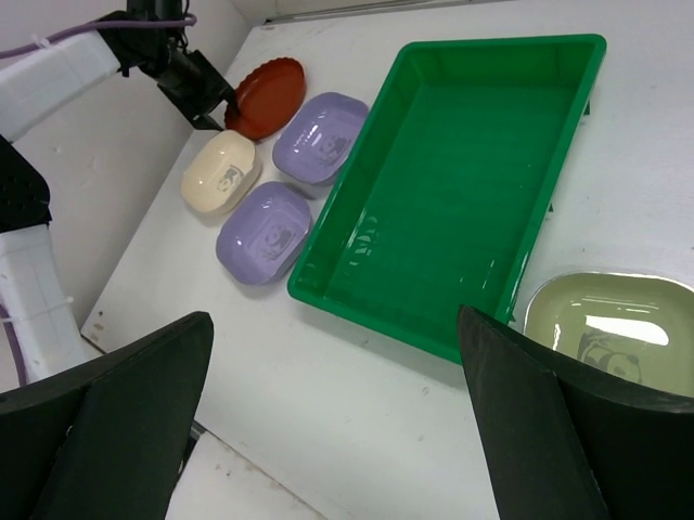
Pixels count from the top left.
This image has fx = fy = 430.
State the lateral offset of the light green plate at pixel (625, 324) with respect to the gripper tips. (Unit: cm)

25.1 centimetres to the right

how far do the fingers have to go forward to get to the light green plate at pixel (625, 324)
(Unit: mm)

118 millimetres

